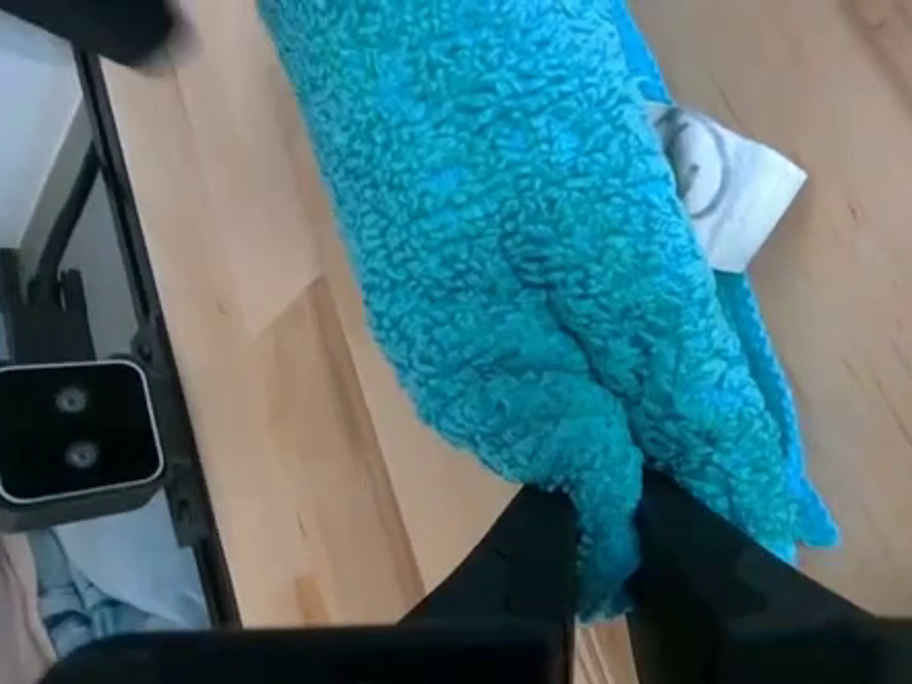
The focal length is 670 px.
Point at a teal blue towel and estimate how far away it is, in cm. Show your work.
Pixel: (580, 354)
Opposite edges: (377, 337), (683, 217)
Apparent size = sqrt((683 - 377)^2 + (337 - 217)^2) = 329 px
Real size: about 4.9 cm
Depth = focal length * real size / apparent size = 670 * 4.9 / 329 = 10.0 cm
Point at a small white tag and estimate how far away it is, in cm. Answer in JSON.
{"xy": [741, 182], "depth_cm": 9.9}
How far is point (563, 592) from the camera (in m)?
0.07
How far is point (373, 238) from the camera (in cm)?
10.3
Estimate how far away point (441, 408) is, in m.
0.10
